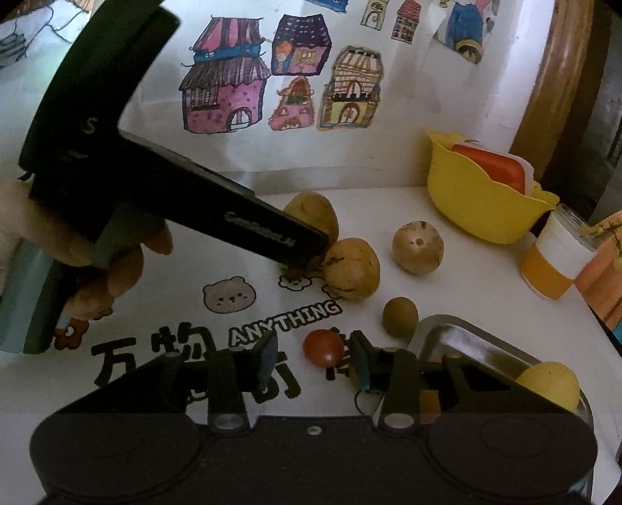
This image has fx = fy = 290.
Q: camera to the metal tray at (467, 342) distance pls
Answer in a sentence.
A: It's 20.4 cm away.
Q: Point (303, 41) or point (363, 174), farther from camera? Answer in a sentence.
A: Point (363, 174) lies farther out.
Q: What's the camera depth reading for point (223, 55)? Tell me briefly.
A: 18.7 cm from the camera.
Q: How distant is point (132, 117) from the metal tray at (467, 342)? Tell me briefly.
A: Just about 33.7 cm.
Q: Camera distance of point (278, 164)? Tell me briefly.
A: 28.7 cm, roughly.
